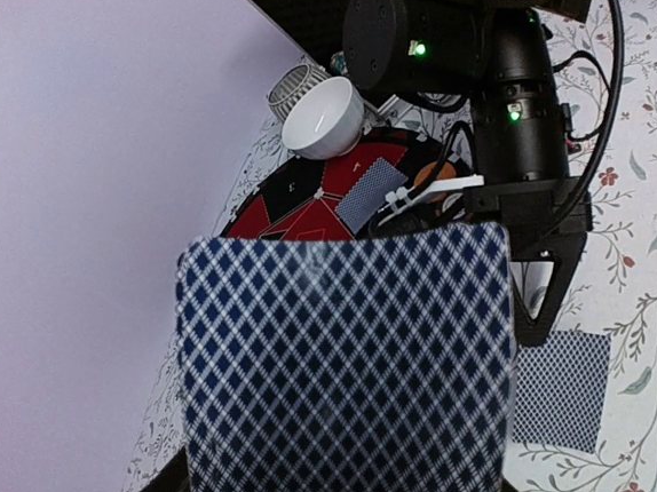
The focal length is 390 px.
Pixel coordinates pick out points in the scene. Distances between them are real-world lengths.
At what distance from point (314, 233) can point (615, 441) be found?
38.2 centimetres

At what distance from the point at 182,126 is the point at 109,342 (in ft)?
1.22

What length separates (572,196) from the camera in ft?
0.51

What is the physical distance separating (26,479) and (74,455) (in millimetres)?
99

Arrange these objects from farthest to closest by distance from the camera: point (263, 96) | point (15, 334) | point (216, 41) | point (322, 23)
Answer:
point (263, 96), point (216, 41), point (322, 23), point (15, 334)

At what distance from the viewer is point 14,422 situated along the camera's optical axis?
41.2 centimetres

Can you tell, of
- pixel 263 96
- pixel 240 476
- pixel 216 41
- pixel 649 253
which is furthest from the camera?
pixel 263 96

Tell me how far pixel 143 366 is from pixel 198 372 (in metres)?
0.61

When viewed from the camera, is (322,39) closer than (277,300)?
No

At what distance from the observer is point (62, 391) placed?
0.47 meters

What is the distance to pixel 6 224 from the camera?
41.6 cm

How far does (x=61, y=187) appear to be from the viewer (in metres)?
0.47

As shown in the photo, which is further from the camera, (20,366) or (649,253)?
(20,366)

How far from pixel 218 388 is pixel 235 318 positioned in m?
0.01

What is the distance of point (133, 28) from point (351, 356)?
0.68m

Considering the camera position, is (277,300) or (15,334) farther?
(15,334)

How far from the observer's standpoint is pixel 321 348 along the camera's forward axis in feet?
0.21

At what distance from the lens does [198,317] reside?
2.58 inches

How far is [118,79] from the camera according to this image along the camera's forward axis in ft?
1.69

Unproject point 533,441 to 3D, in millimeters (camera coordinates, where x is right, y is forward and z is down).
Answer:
(145, 228, 139)

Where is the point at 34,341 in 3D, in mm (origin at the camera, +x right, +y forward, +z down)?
(-427, 447, 142)

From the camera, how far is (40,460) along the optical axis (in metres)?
0.43

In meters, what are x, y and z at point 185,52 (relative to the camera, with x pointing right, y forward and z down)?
(-0.249, 0.592, -0.337)
